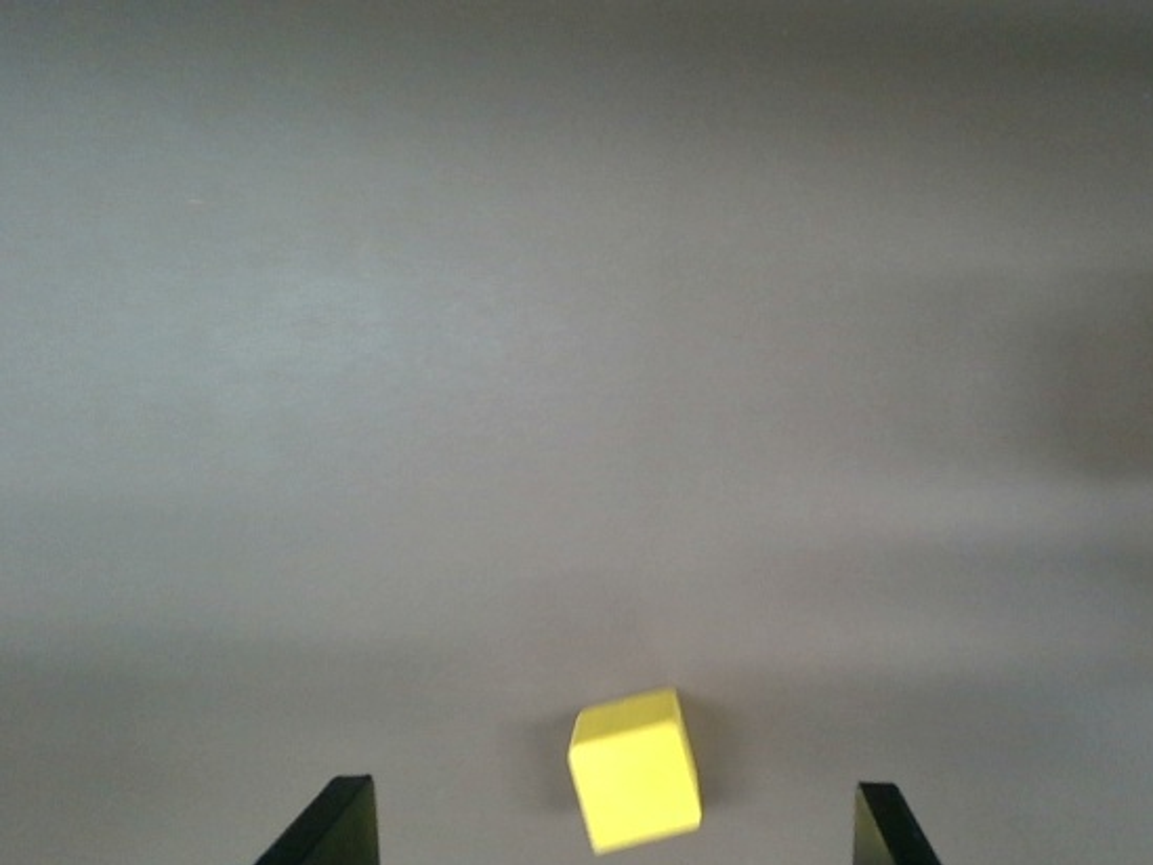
estimated depth of the yellow block: 35.7 centimeters
breadth of the yellow block: 5.3 centimeters
